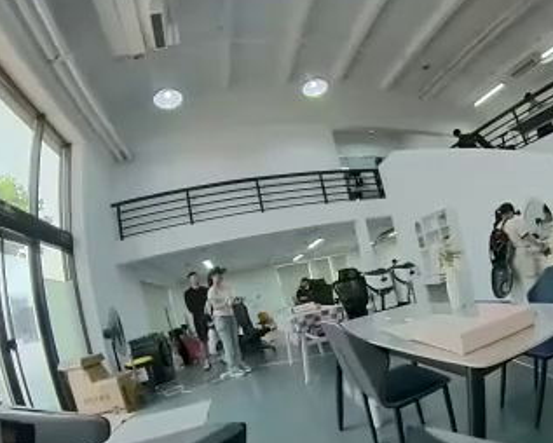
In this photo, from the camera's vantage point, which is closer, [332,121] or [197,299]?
[197,299]

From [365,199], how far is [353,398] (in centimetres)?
506.9

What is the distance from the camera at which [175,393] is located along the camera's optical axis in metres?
3.12

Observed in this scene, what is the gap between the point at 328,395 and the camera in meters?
1.97

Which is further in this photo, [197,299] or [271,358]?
[197,299]

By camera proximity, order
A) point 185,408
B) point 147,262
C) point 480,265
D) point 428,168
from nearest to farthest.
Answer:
point 185,408
point 480,265
point 428,168
point 147,262

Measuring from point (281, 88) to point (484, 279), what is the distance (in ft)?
20.81

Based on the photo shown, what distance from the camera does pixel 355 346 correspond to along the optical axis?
35.81 inches

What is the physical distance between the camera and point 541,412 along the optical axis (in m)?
0.68

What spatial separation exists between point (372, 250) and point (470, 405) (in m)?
5.76

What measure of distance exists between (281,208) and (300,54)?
11.933ft

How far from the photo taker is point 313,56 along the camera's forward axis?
241.36 inches

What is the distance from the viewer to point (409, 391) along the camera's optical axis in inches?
34.29

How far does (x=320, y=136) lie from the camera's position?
6665 millimetres

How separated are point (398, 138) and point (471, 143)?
8.266 ft

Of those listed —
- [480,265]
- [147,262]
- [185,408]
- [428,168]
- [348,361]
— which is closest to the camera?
[348,361]

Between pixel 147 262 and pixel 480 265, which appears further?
pixel 147 262

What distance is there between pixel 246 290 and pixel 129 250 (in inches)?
134.33

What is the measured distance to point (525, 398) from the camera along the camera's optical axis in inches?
36.42

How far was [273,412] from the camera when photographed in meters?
1.89

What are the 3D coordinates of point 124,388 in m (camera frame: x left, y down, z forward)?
(2.042, 1.958, 2.761)

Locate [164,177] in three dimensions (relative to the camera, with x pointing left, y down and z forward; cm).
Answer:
(242.9, -103.1, 589.9)

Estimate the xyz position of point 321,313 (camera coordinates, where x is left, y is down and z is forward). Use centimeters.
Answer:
(-45.2, 91.9, 254.0)
